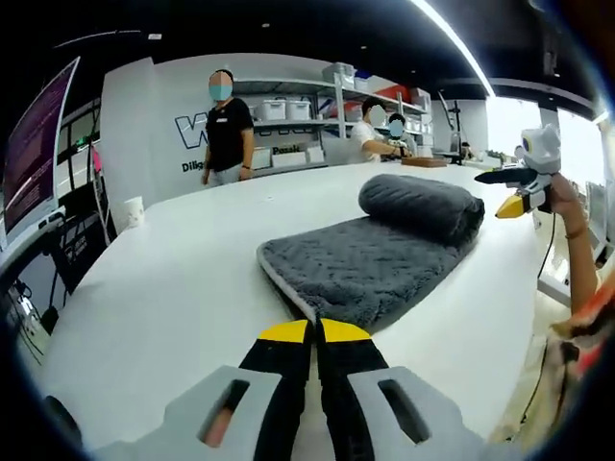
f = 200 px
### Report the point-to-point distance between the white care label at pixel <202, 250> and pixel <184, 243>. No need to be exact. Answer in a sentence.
I don't see a white care label.

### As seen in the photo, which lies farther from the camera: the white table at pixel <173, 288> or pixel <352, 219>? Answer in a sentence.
Pixel <352, 219> sits farther back.

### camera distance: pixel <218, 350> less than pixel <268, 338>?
No.

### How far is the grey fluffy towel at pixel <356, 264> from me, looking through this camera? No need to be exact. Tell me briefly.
0.18 m.

